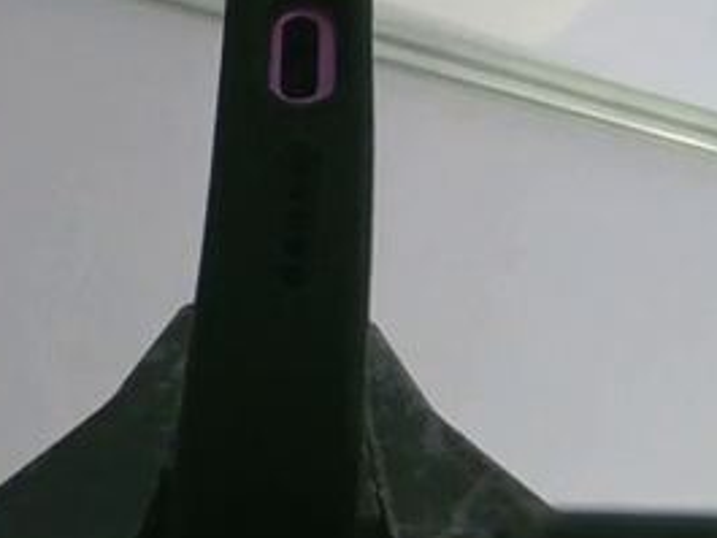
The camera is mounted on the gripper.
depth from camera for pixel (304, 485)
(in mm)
Pixel (304, 485) sits about 87 mm away.

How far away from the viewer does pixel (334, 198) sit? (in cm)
That's 9.4 cm.

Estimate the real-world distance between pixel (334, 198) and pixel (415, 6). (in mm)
Roughly 853 mm.

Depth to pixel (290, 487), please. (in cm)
Its depth is about 8.7 cm.

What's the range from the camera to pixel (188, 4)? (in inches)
36.7 in, roughly.

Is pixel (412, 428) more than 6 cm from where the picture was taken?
yep

